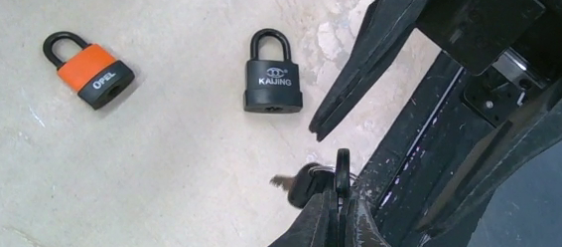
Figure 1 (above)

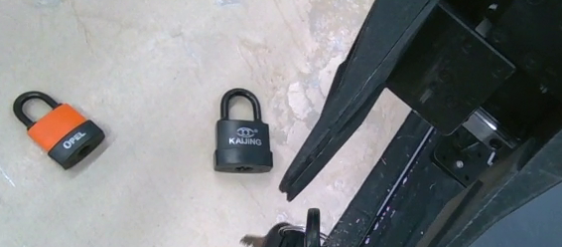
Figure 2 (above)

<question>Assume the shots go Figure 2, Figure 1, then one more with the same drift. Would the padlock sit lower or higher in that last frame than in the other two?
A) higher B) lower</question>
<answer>A</answer>
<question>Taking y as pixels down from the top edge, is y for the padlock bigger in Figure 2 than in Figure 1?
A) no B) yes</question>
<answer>B</answer>
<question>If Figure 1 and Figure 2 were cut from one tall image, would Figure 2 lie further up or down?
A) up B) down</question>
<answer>A</answer>
